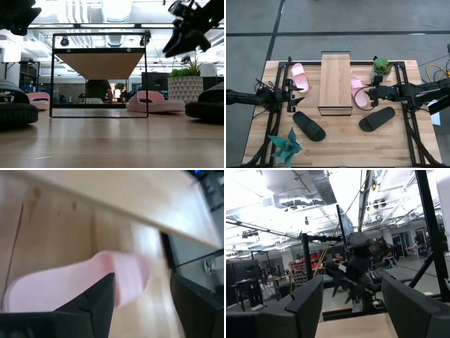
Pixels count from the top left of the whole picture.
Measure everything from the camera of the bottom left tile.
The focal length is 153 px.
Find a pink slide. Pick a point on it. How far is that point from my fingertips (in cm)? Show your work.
Where the fingertips would meet: at (146, 279), depth: about 10.9 cm
Pink slide: at (72, 286), depth: about 24.7 cm
Forward = object depth - fingertip depth = 24.7 - 10.9 = 13.8 cm
Right of the fingertips: about -10.6 cm
Down from the fingertips: about 3.5 cm
Total distance = sqrt(forward^2 + right^2 + down^2) = sqrt(13.8^2 + (-10.6)^2 + 3.5^2) = 17.7 cm
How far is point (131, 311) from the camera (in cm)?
29.8
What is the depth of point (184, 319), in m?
0.088
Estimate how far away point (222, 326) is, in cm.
5.6
